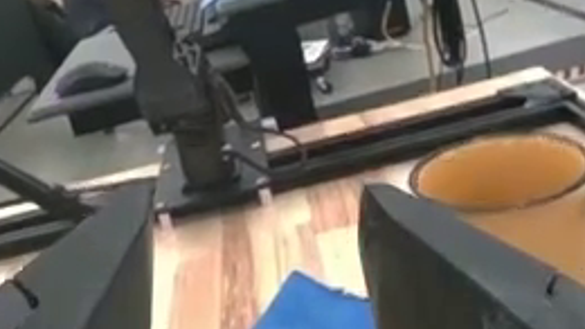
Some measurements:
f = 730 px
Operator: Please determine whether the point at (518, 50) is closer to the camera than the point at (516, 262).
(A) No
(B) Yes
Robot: A
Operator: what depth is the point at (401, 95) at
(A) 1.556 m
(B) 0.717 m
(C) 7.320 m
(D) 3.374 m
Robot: D
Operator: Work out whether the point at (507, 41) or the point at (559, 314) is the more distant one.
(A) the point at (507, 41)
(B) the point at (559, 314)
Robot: A
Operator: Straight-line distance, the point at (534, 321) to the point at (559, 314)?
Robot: 0.003 m
